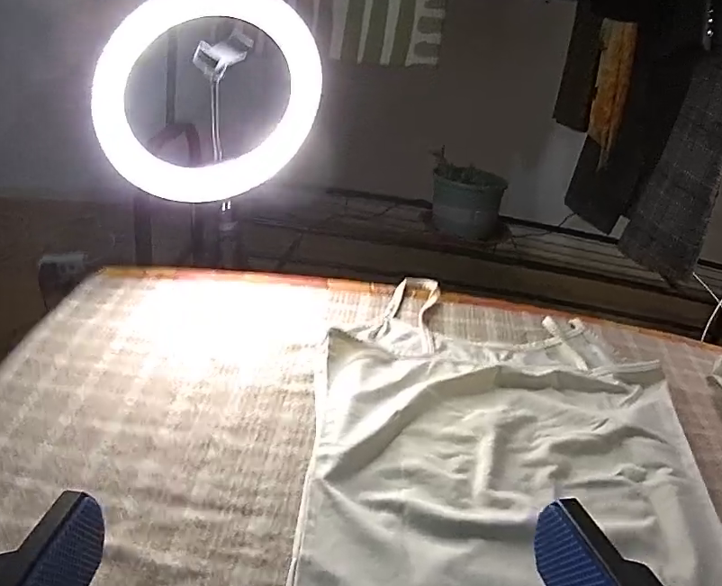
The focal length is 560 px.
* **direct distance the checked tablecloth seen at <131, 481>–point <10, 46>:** 177.2 centimeters
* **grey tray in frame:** Nope
